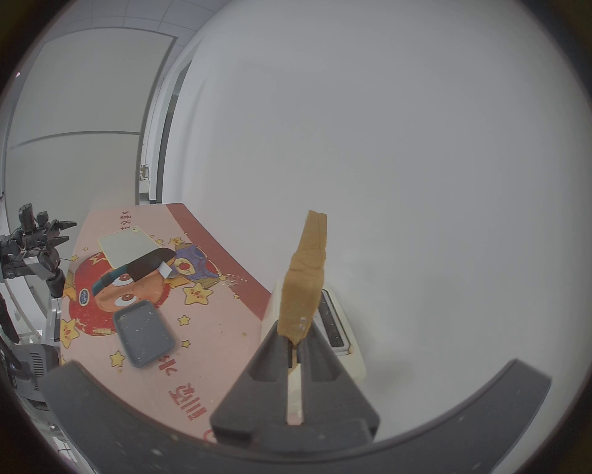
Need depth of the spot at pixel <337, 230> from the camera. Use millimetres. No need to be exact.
Around 332 millimetres
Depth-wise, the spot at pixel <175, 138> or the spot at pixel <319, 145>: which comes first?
The spot at pixel <319, 145>
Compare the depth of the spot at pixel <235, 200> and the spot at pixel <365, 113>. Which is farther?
The spot at pixel <235, 200>
